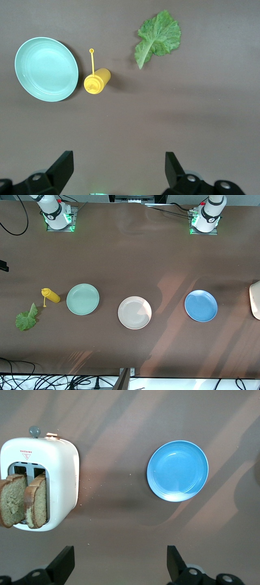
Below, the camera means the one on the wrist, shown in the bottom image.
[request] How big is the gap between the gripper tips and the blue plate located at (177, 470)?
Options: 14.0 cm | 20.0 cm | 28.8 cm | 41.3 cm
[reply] 41.3 cm
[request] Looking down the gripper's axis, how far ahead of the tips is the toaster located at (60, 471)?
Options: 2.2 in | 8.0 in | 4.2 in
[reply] 8.0 in
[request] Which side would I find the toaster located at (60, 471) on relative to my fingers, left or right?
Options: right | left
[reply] left
